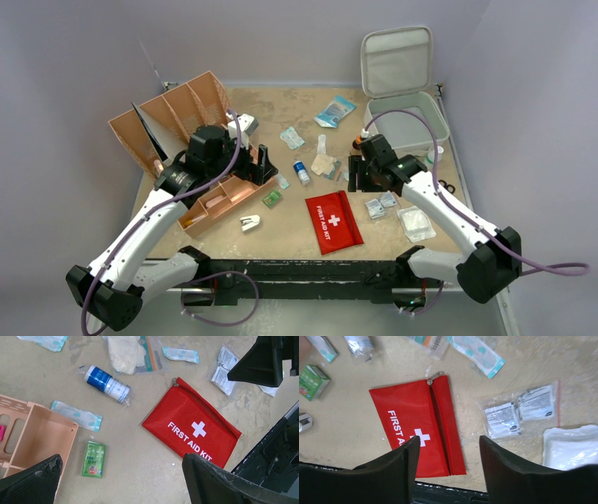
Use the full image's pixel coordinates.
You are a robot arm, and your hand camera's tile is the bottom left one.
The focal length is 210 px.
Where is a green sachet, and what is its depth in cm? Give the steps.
Pixel: (94, 459)
Edge pixels: (91, 477), (96, 442)
Apparent size = √((96 - 91)² + (477 - 442)²) = 35 px
Physical size ≈ 5.7 cm
Depth = focal length · physical size / apparent size = 210 · 5.7 / 35 = 34.2 cm
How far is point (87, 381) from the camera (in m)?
0.37
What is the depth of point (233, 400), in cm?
48.5
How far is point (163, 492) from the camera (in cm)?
39.5
